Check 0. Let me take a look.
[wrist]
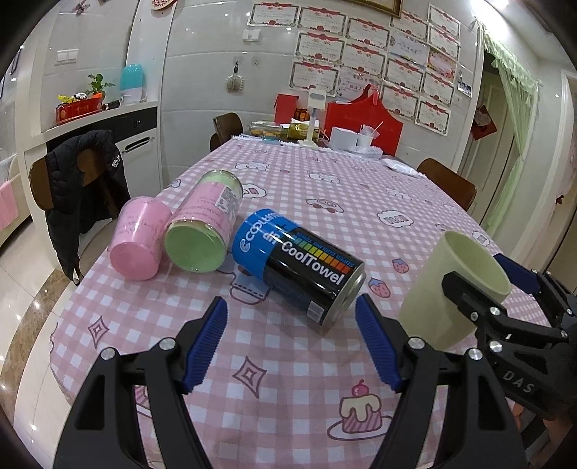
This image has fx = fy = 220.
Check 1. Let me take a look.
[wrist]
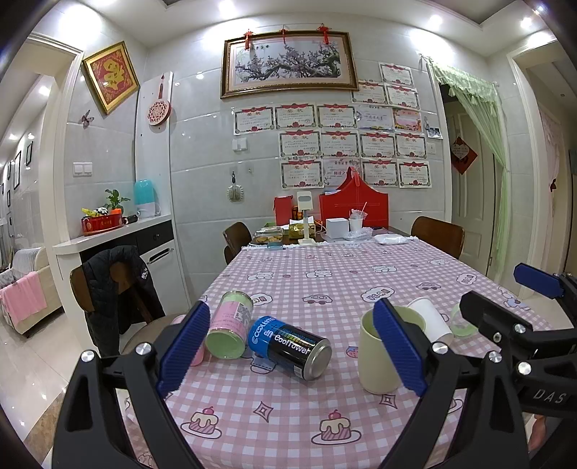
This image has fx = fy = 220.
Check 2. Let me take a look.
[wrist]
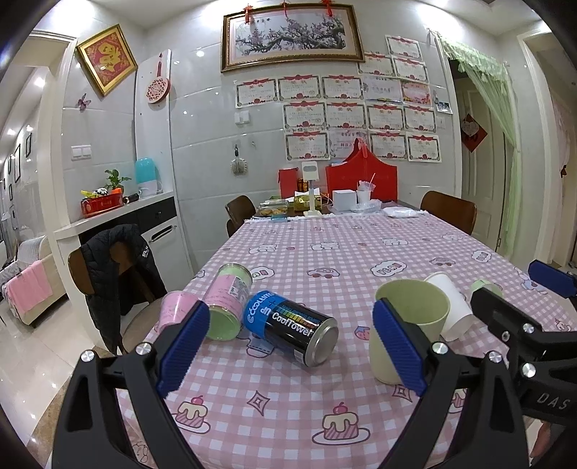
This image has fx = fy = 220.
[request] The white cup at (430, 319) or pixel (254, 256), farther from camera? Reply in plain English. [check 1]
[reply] From the camera's viewpoint, the farther of the white cup at (430, 319) and pixel (254, 256) is pixel (254, 256).
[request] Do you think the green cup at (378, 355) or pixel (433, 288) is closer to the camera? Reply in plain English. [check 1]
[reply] The nearer to the camera, of the green cup at (378, 355) and pixel (433, 288), is the green cup at (378, 355).
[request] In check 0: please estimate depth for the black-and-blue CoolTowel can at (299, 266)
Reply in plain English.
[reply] The camera sees the black-and-blue CoolTowel can at (299, 266) at a depth of 6.7 inches.
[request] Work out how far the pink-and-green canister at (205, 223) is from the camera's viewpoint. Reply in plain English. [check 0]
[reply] The camera sees the pink-and-green canister at (205, 223) at a depth of 7.3 inches.
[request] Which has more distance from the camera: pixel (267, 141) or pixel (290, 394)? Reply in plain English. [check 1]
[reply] Out of pixel (290, 394) and pixel (267, 141), the one further from the camera is pixel (267, 141).
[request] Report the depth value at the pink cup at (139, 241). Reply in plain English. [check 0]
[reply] The pink cup at (139, 241) has a depth from the camera of 6.6 inches.
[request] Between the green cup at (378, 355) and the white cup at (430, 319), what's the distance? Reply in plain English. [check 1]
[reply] Measured point to point, the green cup at (378, 355) and the white cup at (430, 319) are 5.8 inches apart.
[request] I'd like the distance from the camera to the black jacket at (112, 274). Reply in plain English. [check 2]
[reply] Looking through the camera, the black jacket at (112, 274) is about 27.4 inches away.
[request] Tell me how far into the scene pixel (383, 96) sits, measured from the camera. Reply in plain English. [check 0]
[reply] The depth of pixel (383, 96) is 41.7 inches.
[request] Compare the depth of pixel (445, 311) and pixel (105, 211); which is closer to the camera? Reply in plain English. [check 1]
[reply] Of pixel (105, 211) and pixel (445, 311), the one nearer the lens is pixel (445, 311).
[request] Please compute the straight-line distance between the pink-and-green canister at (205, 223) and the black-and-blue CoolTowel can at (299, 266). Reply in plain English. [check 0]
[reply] The distance separating the pink-and-green canister at (205, 223) and the black-and-blue CoolTowel can at (299, 266) is roughly 3.6 inches.
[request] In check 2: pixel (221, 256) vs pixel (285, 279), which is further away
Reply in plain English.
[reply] Of the two, pixel (221, 256) and pixel (285, 279), the farther is pixel (221, 256).
